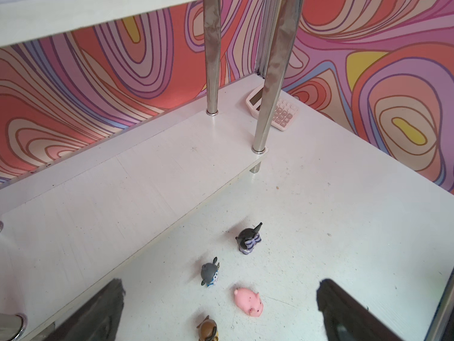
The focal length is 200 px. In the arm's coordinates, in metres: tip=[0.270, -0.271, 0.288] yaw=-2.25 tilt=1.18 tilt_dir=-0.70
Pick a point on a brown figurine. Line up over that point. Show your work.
Brown figurine: pixel (208, 333)
Where the gripper would land: (210, 336)
Gap right in the picture ≈ -0.004 m
Gap up in the picture ≈ 0.003 m
Picture right, in the arm's axes = (cos(yaw), sin(yaw)) = (cos(-2.25), sin(-2.25)) = (-0.628, -0.778)
Picture up, in the arm's axes = (-sin(yaw), cos(yaw)) = (0.778, -0.628)
Move = gap right × picture right + gap up × picture up = -0.004 × (-0.628, -0.778) + 0.003 × (0.778, -0.628) = (0.005, 0.001) m
New position = tip + move = (0.270, -0.271) + (0.005, 0.001) = (0.275, -0.270) m
Distance to move = √(0.005² + 0.001²) = 0.005 m
Lined up already (within 0.02 m)? 0.005 < 0.02, so yes
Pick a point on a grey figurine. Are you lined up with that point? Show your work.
Grey figurine: pixel (209, 273)
Where the gripper would land: (210, 336)
Gap right in the picture ≈ -0.003 m
Gap up in the picture ≈ 0.074 m
Picture right, in the arm's axes = (cos(yaw), sin(yaw)) = (cos(-2.25), sin(-2.25)) = (-0.628, -0.778)
Picture up, in the arm's axes = (-sin(yaw), cos(yaw)) = (0.778, -0.628)
Move = gap right × picture right + gap up × picture up = -0.003 × (-0.628, -0.778) + 0.074 × (0.778, -0.628) = (0.059, -0.044) m
New position = tip + move = (0.270, -0.271) + (0.059, -0.044) = (0.329, -0.315) m
Distance to move = √(0.059² + (-0.044)²) = 0.074 m
Lined up (within 0.02 m)? 0.074 ≥ 0.02, so no
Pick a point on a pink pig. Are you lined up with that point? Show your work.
Pink pig: pixel (249, 302)
Where the gripper would land: (210, 336)
Gap right in the picture ≈ 0.058 m
Gap up in the picture ≈ 0.041 m
Picture right, in the arm's axes = (cos(yaw), sin(yaw)) = (cos(-2.25), sin(-2.25)) = (-0.628, -0.778)
Picture up, in the arm's axes = (-sin(yaw), cos(yaw)) = (0.778, -0.628)
Move = gap right × picture right + gap up × picture up = 0.058 × (-0.628, -0.778) + 0.041 × (0.778, -0.628) = (-0.005, -0.071) m
New position = tip + move = (0.270, -0.271) + (-0.005, -0.071) = (0.265, -0.342) m
Distance to move = √((-0.005)² + (-0.071)²) = 0.071 m
Lined up (within 0.02 m)? 0.071 ≥ 0.02, so no
